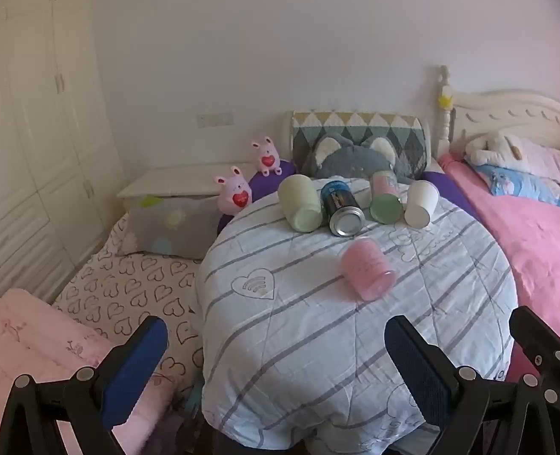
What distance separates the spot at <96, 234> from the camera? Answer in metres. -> 1.660 metres
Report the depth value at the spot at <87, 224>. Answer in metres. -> 1.568 metres
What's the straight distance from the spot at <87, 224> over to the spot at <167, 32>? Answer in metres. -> 1.455 metres
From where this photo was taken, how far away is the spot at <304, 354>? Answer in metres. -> 0.273 metres
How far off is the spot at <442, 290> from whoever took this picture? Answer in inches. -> 12.7 inches
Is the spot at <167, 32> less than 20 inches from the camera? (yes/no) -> no
